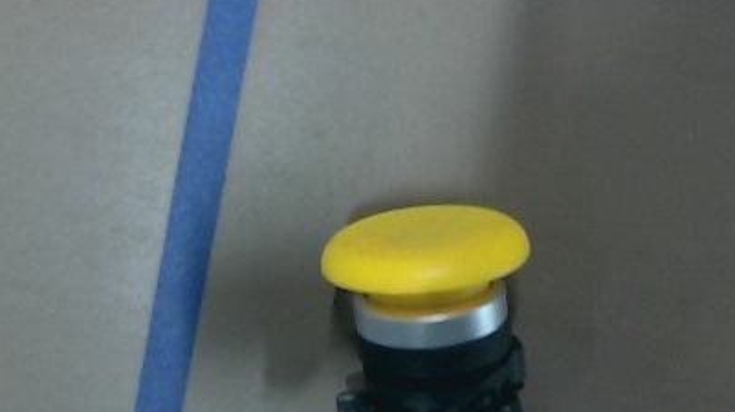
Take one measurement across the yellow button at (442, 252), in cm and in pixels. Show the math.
Real size: about 3.7 cm
Opposite edges: (325, 252), (528, 252)
Size in the image = 528 - 325 = 203 px
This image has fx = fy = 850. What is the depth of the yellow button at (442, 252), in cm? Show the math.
Distance from the camera = focal length * real size / size in the image = 850 * 3.7 / 203 = 15.5 cm
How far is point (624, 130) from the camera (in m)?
0.179
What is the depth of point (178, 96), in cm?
17.7
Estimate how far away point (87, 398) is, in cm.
18.3
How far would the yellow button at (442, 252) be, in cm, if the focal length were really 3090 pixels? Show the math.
Distance from the camera = focal length * real size / size in the image = 3090 * 3.7 / 203 = 56.3 cm
